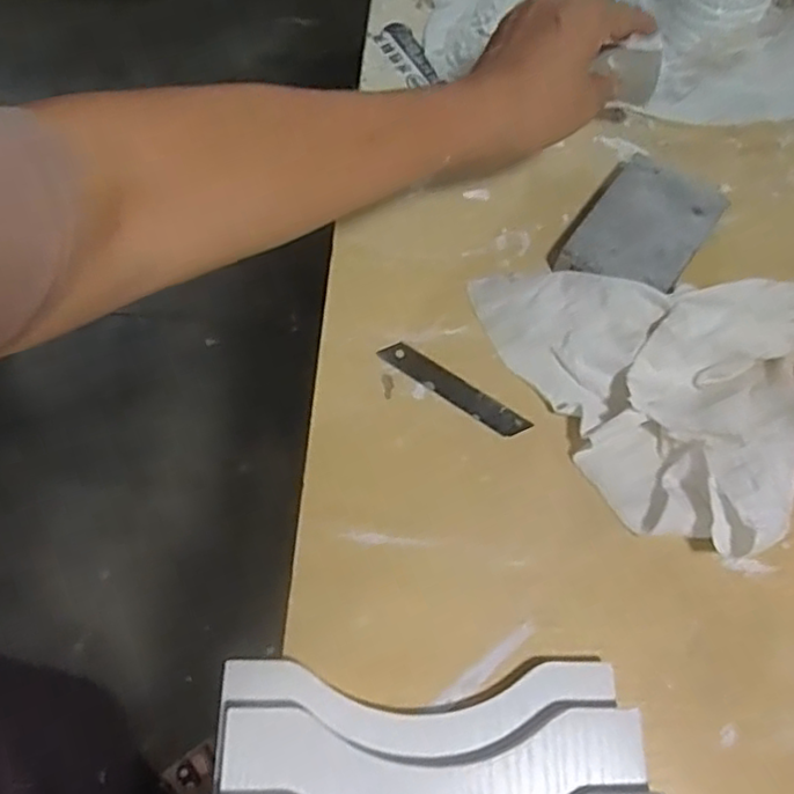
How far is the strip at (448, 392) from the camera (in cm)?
43.6
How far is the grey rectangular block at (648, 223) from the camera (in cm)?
46.7
